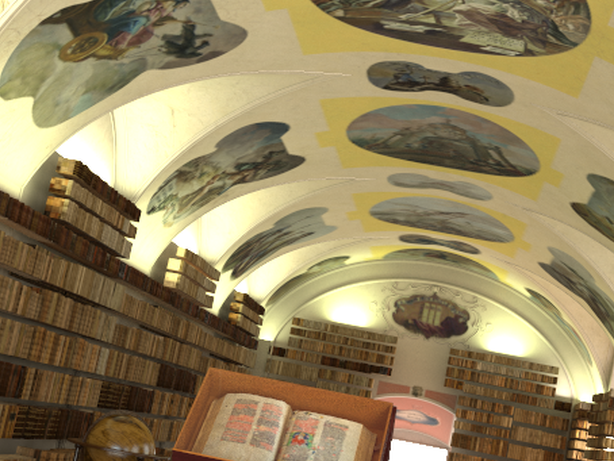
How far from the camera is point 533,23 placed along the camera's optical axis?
51.7 ft

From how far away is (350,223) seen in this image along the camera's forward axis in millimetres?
32416

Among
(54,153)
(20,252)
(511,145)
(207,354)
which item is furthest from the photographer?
(207,354)

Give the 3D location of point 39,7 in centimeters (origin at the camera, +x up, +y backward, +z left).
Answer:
(263, -1410, 314)

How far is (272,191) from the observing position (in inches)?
1107

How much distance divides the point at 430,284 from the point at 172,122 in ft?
62.5

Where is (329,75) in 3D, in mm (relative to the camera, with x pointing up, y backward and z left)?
(2545, -19535, -367)

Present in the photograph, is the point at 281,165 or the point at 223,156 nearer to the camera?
the point at 223,156

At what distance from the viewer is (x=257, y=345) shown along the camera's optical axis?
36.7m

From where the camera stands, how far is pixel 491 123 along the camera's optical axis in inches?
831

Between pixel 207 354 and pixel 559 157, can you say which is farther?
pixel 207 354

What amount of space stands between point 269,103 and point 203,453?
13.8m

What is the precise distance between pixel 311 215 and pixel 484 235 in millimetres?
4884

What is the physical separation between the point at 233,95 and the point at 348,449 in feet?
44.3

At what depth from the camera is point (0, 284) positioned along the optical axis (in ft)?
51.4

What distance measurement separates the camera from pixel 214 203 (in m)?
25.4

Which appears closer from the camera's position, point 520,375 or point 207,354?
point 207,354

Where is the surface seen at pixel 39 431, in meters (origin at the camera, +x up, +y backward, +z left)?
(-3.04, -18.27, 4.03)

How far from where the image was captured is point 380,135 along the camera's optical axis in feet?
76.8

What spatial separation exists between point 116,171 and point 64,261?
13.7 ft

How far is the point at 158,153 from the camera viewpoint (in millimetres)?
21465

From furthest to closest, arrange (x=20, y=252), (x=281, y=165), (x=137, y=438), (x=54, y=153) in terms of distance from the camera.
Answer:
(x=281, y=165) > (x=54, y=153) > (x=20, y=252) > (x=137, y=438)

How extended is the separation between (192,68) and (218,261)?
1199 centimetres
